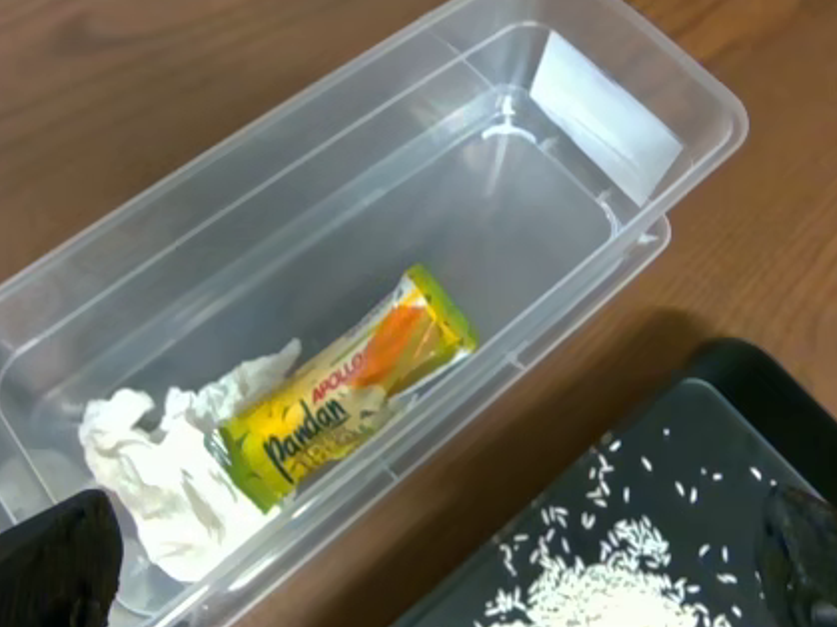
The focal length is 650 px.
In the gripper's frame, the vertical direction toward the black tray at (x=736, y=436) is down.
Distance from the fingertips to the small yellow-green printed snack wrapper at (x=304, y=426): 0.21m.
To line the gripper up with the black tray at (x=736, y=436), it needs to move 0.15m to the right.
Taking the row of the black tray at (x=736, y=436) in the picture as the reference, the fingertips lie below it.
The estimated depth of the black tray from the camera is 0.32m.
